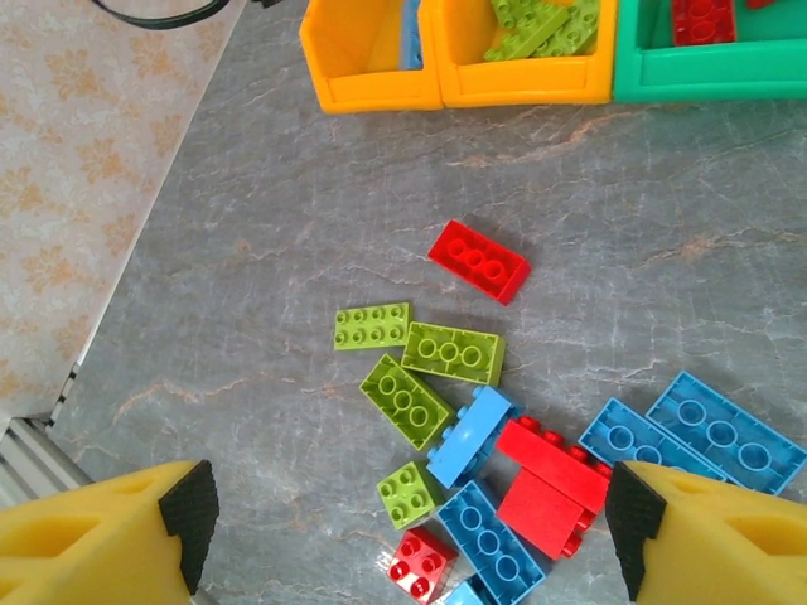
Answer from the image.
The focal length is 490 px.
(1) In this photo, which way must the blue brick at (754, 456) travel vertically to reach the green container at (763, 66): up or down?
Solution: Up
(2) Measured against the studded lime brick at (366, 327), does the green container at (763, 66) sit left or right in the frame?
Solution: Right
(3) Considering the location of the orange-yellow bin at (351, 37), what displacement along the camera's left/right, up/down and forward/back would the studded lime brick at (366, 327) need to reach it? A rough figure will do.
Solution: Left 1 inch, up 10 inches and forward 2 inches
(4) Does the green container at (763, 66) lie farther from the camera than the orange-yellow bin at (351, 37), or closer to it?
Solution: Closer
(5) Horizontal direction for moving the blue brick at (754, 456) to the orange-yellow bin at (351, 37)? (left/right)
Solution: Left
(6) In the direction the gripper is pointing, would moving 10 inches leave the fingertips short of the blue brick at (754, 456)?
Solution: No
